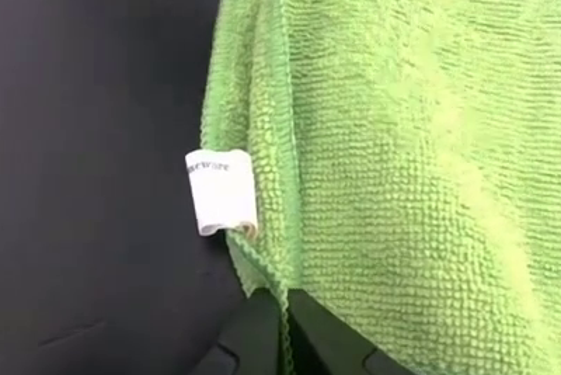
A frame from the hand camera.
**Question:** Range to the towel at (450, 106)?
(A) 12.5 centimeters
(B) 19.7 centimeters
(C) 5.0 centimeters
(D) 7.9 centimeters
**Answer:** A

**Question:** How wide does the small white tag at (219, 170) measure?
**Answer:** 1.6 centimeters

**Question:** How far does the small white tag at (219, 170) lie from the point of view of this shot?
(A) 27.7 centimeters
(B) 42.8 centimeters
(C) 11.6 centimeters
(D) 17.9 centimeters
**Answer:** C

